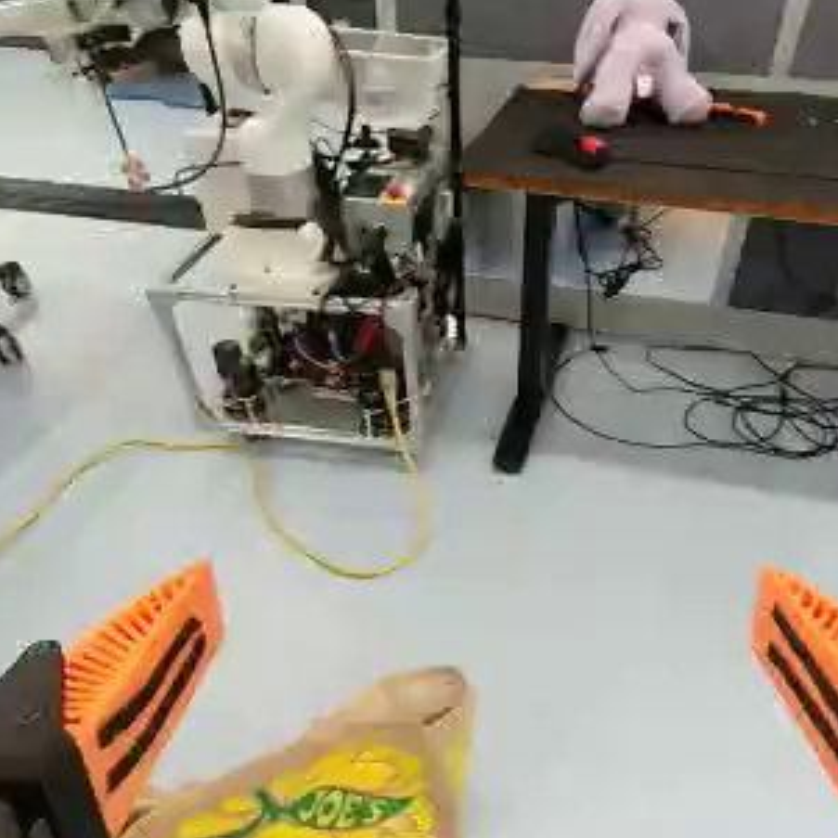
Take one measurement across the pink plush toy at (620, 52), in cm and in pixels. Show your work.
True span ≈ 20.6 cm
Edge pixels: (576, 55), (687, 49)
Span in the image = √((687 - 576)² + (55 - 49)²) = 111 px
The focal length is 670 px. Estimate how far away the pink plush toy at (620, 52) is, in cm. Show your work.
Distance = focal length · true span / span in the image = 670 · 20.6 / 111 = 124.3 cm
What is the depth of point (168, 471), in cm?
144.1
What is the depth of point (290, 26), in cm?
95.4
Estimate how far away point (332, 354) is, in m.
1.416
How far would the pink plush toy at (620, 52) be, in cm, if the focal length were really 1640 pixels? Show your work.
Distance = focal length · true span / span in the image = 1640 · 20.6 / 111 = 304.4 cm
